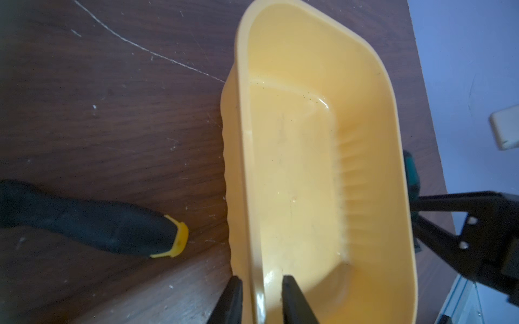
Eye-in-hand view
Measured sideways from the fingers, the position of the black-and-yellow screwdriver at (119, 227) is 72 mm to the left.
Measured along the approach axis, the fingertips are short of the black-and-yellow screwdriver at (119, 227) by 10 mm.
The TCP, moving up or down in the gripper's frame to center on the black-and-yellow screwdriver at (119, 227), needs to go 23 mm up.
